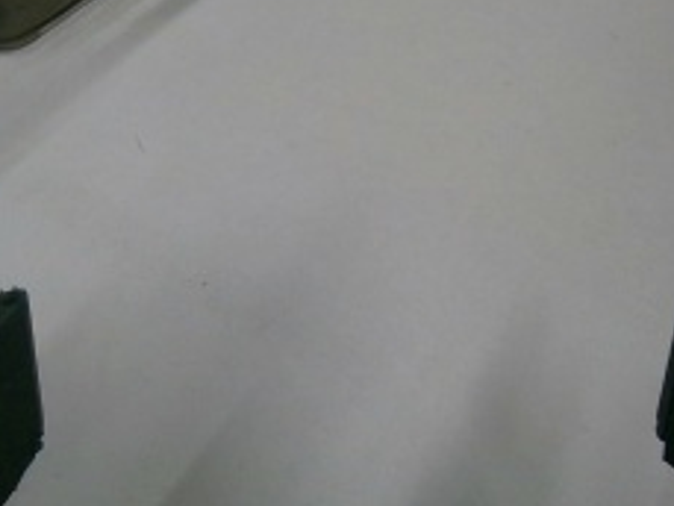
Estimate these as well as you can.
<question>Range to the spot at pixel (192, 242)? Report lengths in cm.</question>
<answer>I'd say 15.8 cm.</answer>
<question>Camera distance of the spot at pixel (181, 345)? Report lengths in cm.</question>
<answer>Depth: 14.1 cm.</answer>
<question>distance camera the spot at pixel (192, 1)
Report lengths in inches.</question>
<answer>8.6 in, roughly.</answer>
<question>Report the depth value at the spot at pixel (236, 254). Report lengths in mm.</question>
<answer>The spot at pixel (236, 254) sits about 157 mm away.</answer>
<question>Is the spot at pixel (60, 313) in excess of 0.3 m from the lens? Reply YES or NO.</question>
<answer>NO</answer>
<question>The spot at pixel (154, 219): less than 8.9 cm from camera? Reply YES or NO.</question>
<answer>NO</answer>
